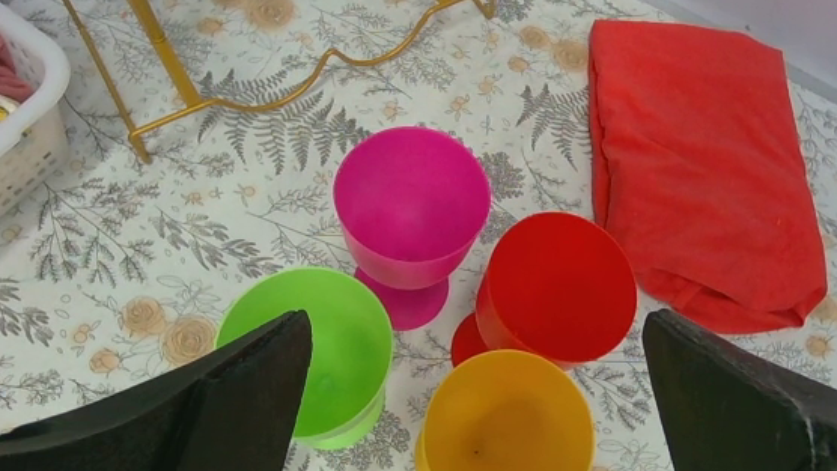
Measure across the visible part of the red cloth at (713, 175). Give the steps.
True span ≈ 19.9 cm
Opposite edges: (594, 180), (804, 172)
Span in the image = √((804 − 594)² + (180 − 172)²) = 210 px
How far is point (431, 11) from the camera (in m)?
0.57
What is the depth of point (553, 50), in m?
0.59
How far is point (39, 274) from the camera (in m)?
0.43
